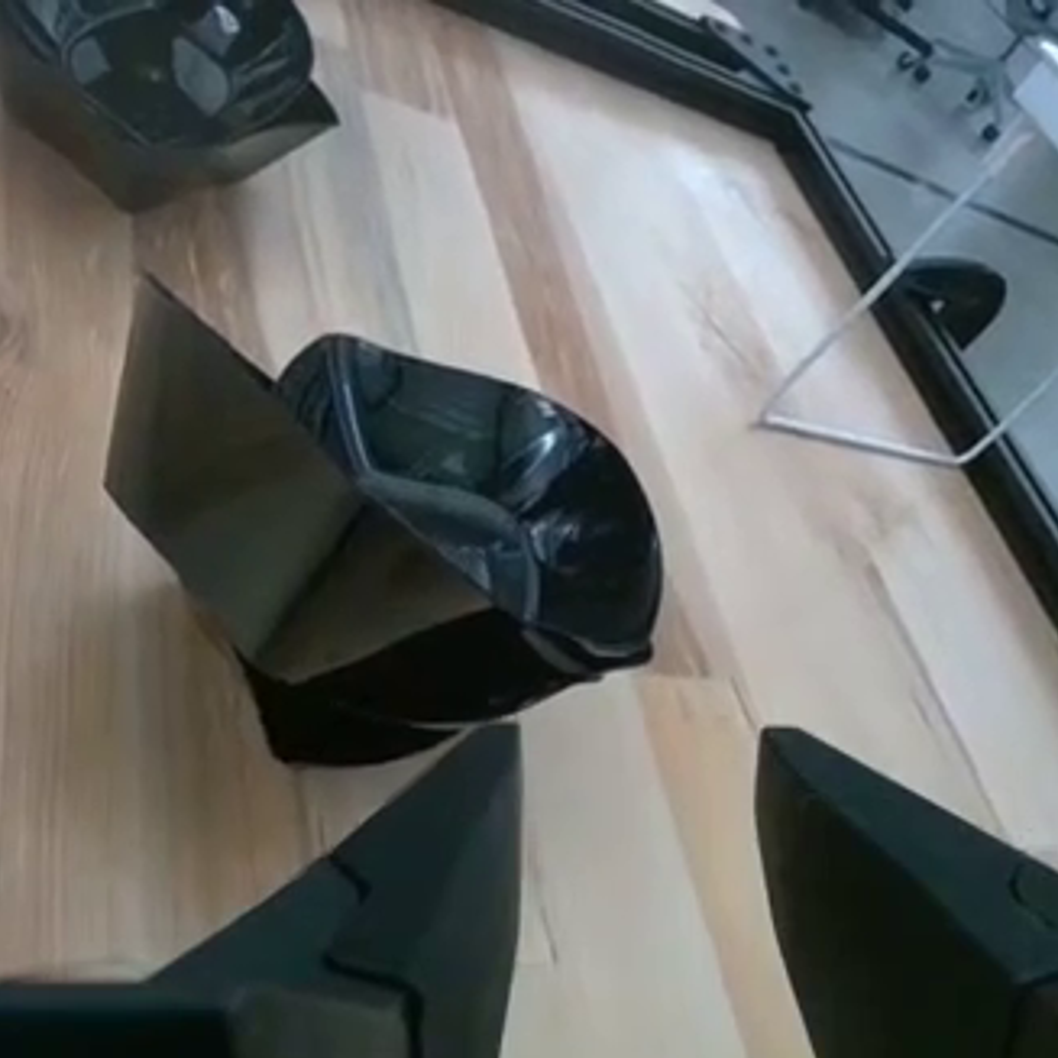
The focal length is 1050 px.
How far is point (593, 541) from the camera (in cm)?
23.0
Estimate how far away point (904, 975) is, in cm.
7.2
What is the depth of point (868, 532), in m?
0.407
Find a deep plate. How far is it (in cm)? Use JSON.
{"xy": [396, 554], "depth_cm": 16.2}
